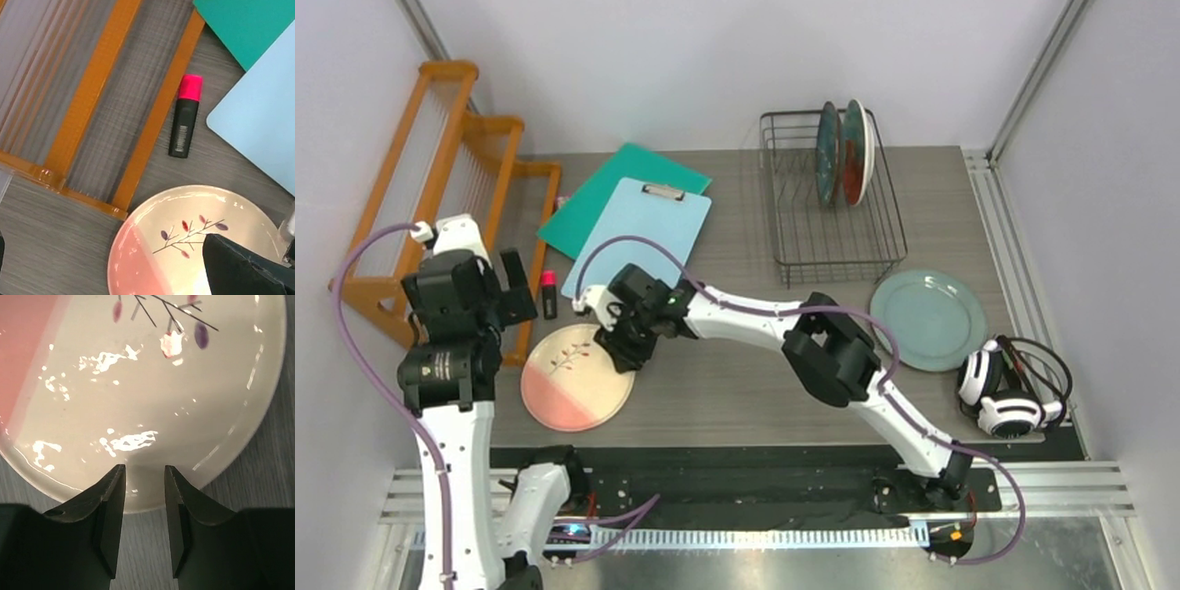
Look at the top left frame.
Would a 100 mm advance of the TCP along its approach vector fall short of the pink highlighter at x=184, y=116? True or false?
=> true
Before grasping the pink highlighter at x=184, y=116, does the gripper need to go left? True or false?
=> false
